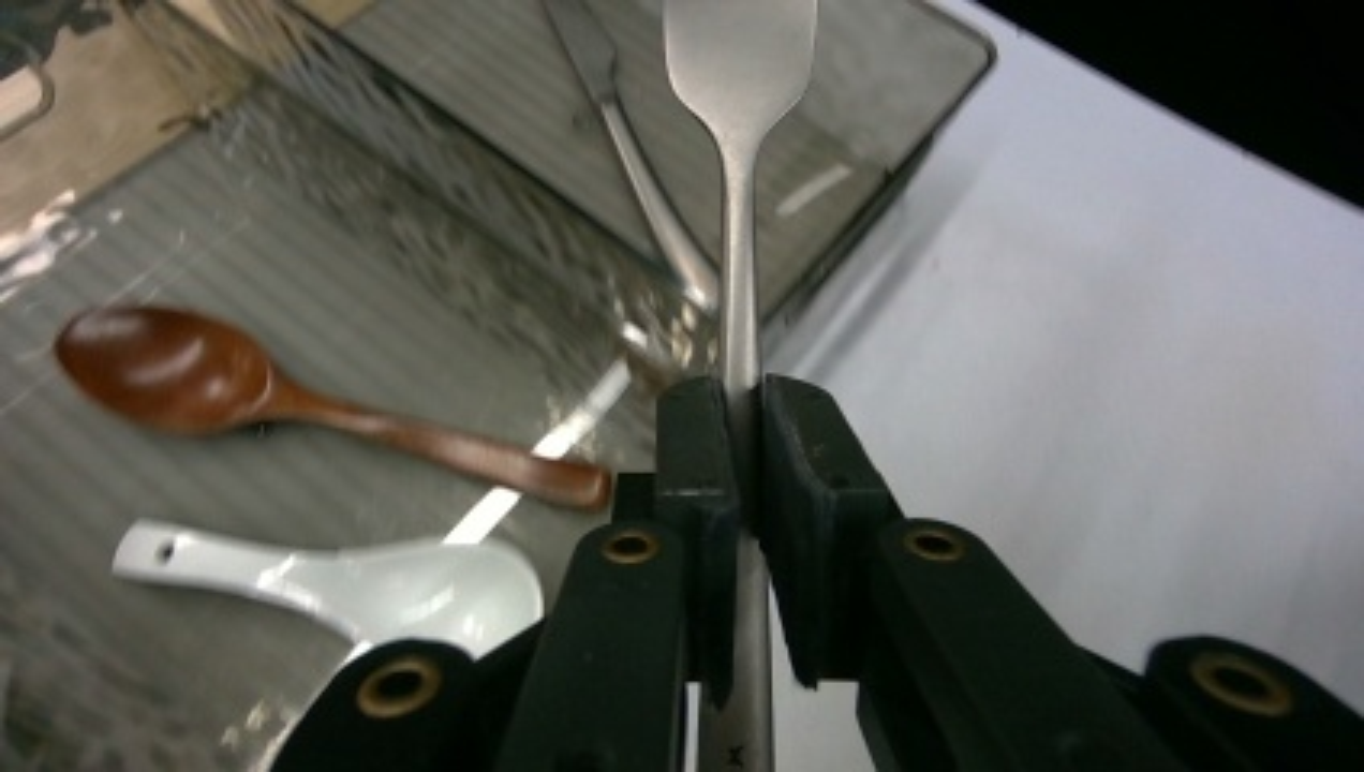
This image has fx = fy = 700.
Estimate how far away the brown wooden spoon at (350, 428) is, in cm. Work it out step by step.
Actual size ≈ 17.9 cm
Endpoints: (60, 332), (594, 510)
Size in the image = √((594 − 60)² + (510 − 332)²) = 563 px
Distance = focal length × actual size ÷ size in the image = 700 × 17.9 ÷ 563 = 22.3 cm
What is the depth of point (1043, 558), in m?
0.254
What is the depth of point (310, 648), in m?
0.215
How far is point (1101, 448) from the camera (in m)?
0.273
